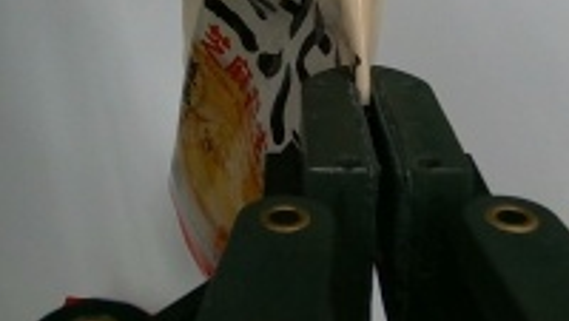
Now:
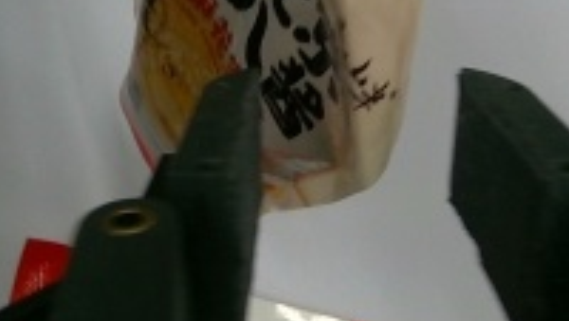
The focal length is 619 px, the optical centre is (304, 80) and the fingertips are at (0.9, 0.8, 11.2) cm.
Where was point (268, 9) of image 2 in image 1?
[292, 72]
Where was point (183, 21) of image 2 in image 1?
[220, 93]
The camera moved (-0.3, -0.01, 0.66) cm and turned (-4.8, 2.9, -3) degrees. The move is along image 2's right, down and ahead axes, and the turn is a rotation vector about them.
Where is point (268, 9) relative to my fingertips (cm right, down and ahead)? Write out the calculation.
Same point in image 1: (292, 72)
Lens distortion: small
With the camera's turn undone = (292, 72) rotated by (4.8, -2.9, 3) degrees = (262, 18)
Disparity in y = 18 − 9 = 9 px, too small to triangulate
Depth ≈ 10.6 cm
Right of the camera = (x − centre x) × depth / focal length = (268 − 304) × 10.6 / 619 = -0.6 cm
Down from the camera = (y − centre y) × depth / focal length = (9 − 80) × 10.6 / 619 = -1.2 cm
From the fingertips = (right, down, depth) − fingertips = (-0.6, -1.2, 10.6) − (0.9, 0.8, 11.2) = (-1.5, -2.0, -0.6) cm
Between the fingers? no
